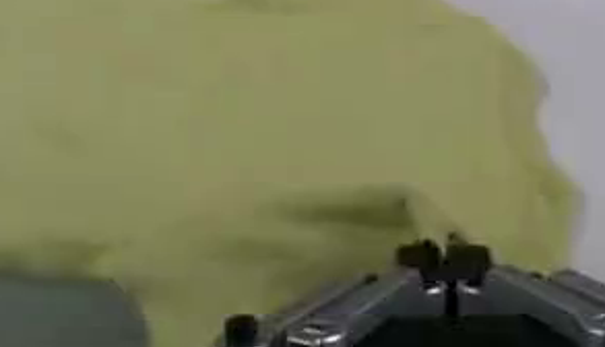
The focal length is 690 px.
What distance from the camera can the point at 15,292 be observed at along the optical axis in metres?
0.350

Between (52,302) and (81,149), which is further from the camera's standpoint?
(81,149)

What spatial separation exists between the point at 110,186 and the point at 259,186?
0.080m

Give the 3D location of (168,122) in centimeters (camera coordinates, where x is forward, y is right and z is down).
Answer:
(45.2, -8.2, -3.3)

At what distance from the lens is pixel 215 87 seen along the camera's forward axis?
48.6 cm

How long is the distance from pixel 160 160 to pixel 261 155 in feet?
0.189

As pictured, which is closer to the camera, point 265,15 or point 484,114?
point 484,114

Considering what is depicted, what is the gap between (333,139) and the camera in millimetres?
433

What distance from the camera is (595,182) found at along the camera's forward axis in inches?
15.88

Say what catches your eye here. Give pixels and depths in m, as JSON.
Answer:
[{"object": "T-shirt", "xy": [151, 110], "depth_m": 0.463}]

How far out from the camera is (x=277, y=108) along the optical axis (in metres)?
0.463

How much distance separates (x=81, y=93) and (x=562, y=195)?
0.317m

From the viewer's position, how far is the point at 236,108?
464 mm

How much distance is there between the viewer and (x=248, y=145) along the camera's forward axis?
43.1 centimetres

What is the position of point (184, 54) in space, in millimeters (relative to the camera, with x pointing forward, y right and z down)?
(522, -85, -88)

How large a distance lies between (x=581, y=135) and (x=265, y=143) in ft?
0.699

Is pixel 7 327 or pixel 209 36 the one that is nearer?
pixel 7 327

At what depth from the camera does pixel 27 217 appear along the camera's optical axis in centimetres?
37.6
